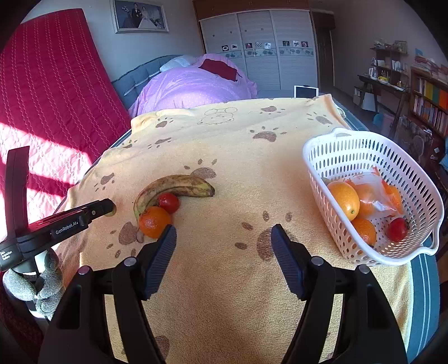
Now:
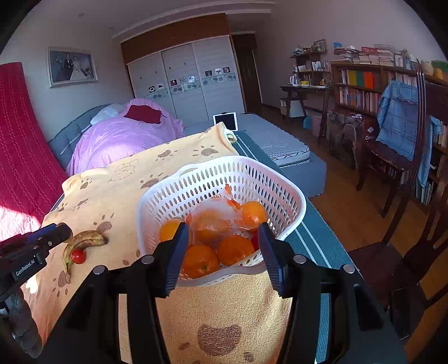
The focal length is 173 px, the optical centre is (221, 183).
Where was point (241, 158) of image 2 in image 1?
[386, 140]
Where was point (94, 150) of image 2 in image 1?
[164, 94]
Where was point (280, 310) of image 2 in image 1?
[401, 296]
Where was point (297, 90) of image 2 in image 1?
[374, 83]
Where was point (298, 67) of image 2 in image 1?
[377, 61]
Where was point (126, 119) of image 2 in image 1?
[202, 70]
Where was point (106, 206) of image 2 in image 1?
[204, 149]
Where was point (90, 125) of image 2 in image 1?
[159, 71]
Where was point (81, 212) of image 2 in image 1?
[163, 151]
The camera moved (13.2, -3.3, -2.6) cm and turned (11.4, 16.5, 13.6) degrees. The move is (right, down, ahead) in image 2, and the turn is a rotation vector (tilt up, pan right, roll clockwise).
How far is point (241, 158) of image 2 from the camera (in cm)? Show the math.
Same point in image 1: (386, 140)
Lens distortion: too large to triangulate
Estimated depth ≈ 24.3 cm
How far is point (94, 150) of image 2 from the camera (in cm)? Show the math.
Same point in image 1: (164, 94)
Lens distortion: too large to triangulate
Estimated depth ≈ 104.6 cm
